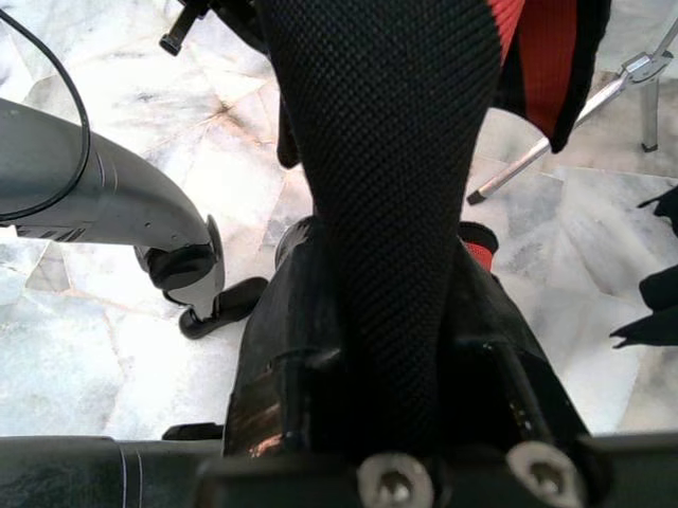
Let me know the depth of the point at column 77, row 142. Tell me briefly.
That's 31.7 cm.
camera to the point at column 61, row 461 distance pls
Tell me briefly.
About 25.2 cm.
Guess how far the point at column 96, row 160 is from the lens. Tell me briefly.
Roughly 32.8 cm from the viewpoint.
